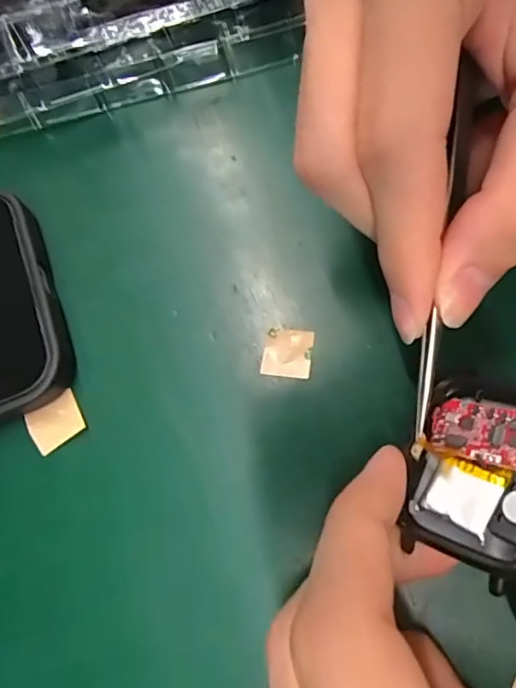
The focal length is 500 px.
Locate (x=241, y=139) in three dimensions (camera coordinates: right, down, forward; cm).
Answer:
(-0.5, -8.9, 21.7)

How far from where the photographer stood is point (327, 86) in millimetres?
116

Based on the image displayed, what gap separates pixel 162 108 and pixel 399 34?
0.125 meters

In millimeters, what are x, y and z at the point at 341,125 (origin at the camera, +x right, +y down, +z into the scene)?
(21, -52, 115)

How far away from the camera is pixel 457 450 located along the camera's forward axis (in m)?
0.122

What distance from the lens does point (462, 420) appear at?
0.413ft

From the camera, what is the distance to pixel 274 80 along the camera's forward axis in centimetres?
19.7

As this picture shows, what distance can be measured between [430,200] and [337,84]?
0.036 m

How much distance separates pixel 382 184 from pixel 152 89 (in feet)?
0.408

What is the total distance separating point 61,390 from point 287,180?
13.3 cm

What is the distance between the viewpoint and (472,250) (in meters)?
0.114

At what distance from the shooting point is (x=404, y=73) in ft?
0.329

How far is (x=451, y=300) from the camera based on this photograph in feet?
0.396

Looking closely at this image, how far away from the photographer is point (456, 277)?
118mm

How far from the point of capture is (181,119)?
8.10 inches

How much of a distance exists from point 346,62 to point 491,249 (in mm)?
56

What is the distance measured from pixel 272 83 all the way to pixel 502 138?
4.42 inches

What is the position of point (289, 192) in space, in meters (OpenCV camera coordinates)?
(0.017, -0.072, 0.235)
